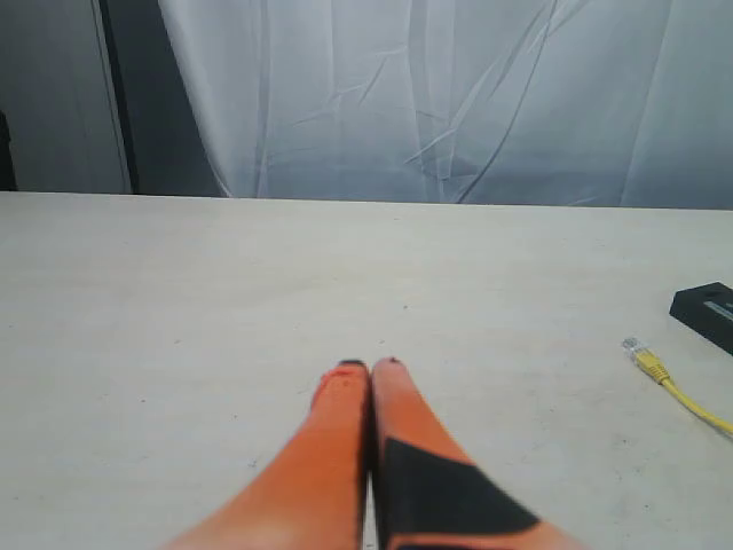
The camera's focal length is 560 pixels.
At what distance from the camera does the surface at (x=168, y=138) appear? 102.5cm
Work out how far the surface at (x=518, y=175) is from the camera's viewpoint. 78.3cm
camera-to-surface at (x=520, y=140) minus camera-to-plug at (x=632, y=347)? 30.1cm
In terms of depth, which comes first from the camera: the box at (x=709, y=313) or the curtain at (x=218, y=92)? the box
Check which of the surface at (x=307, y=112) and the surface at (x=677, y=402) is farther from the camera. the surface at (x=307, y=112)
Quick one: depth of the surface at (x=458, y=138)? 75.6cm
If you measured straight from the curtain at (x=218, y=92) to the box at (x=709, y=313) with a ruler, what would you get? 58.3cm
